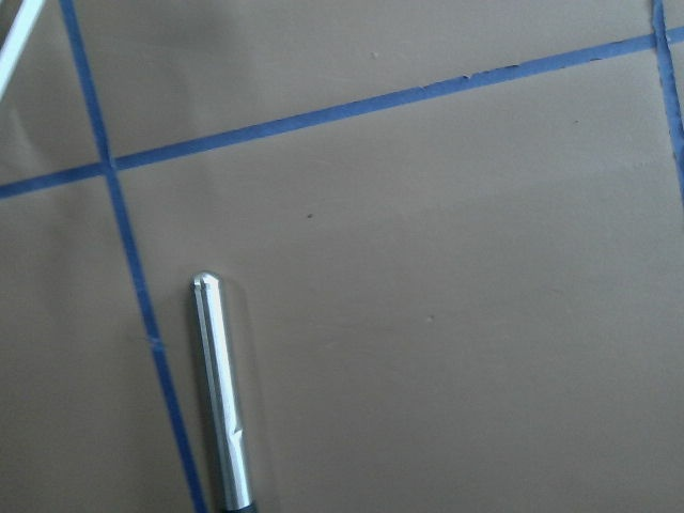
The spot at pixel (460, 384): less than 90cm from camera? Answer yes or no.
Answer:
Yes.
Determine the distance from the spot at pixel (460, 384) to the spot at pixel (1, 386). Answer in a sentence.
Answer:
I get 34.8cm.
What depth does the camera see the spot at pixel (121, 482) at? Tell me briefly.
Answer:
Around 38.2cm.
So how far away from us is the spot at pixel (211, 243) in this picture? Tell me briefly.
Answer:
Depth: 36.4cm.
Can you tell how far the spot at pixel (1, 386) is from the camera? Tell me briefly.
Answer:
Roughly 37.9cm from the viewpoint.
The spot at pixel (59, 269) — depth? Tell me briefly.
Answer:
Estimated at 37.0cm.
